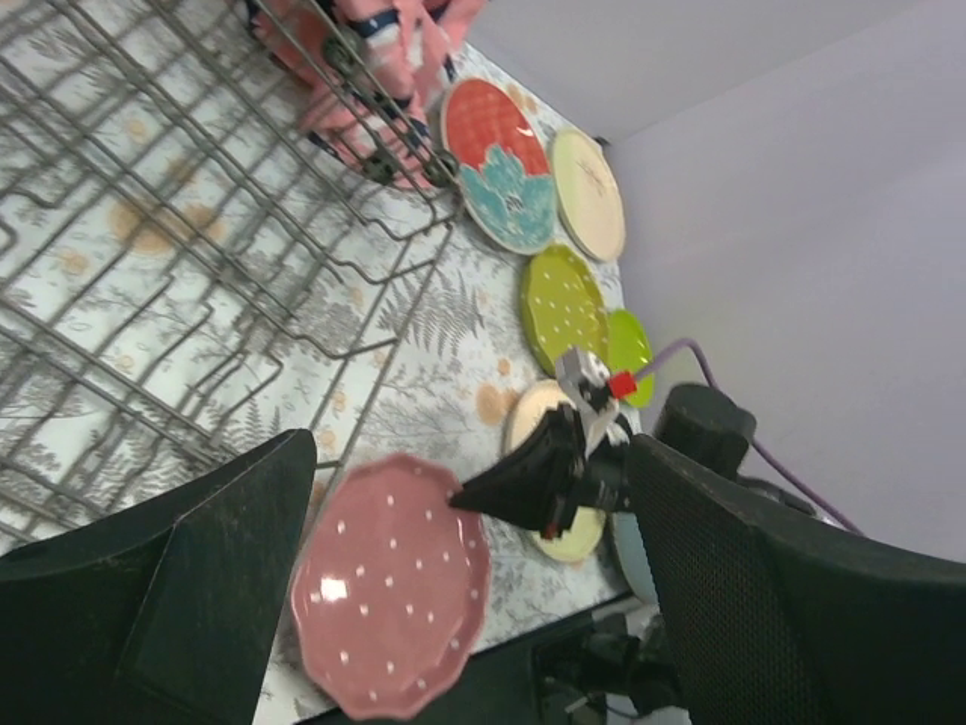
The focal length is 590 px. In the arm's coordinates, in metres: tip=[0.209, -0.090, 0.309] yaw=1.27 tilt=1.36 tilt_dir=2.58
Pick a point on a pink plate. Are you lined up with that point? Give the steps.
Pink plate: at (390, 588)
Where the gripper would land, going straight down: (61, 516)
Error right in the picture: about 0.237 m
Error up in the picture: about -0.033 m
Picture right, in the arm's axes = (cos(yaw), sin(yaw)) = (cos(1.27), sin(1.27)) = (0.296, 0.955)
Picture up, in the arm's axes = (-sin(yaw), cos(yaw)) = (-0.955, 0.296)
Move = error right * picture right + error up * picture up = 0.237 * (0.296, 0.955) + (-0.033) * (-0.955, 0.296) = (0.102, 0.217) m
Target = tip + move = (0.209, -0.090) + (0.102, 0.217) = (0.311, 0.127) m
Length of the move = sqrt(0.102^2 + 0.217^2) = 0.240 m
Lined up (within 0.02 m)? 0.240 >= 0.02, so no
